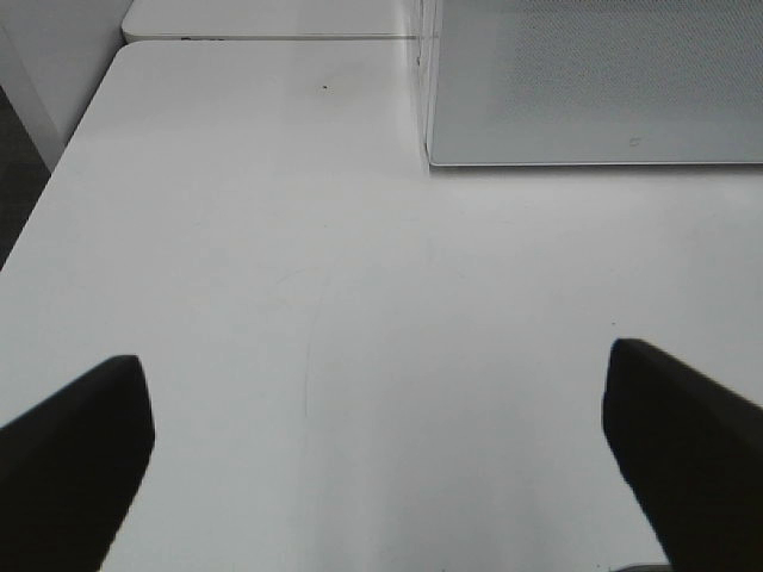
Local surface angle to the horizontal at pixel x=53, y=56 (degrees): 89
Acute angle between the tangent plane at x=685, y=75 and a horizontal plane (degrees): 90
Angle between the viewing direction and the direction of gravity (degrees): 38
